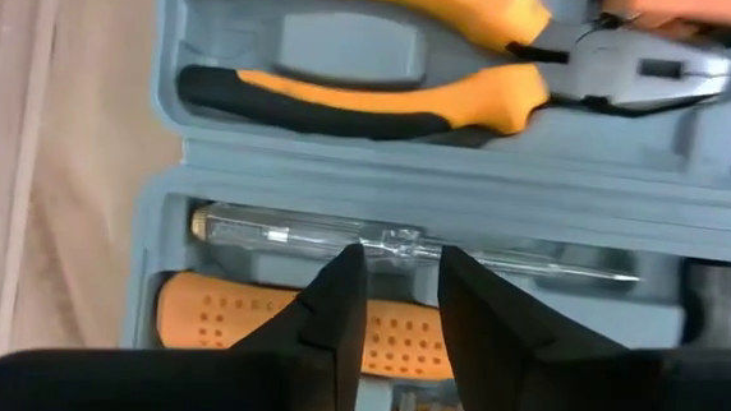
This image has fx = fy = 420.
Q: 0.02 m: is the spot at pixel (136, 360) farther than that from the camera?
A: yes
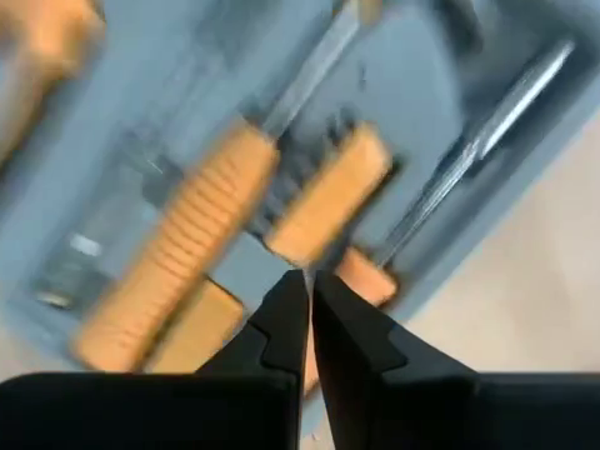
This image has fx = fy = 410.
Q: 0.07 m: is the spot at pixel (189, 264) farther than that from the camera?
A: yes
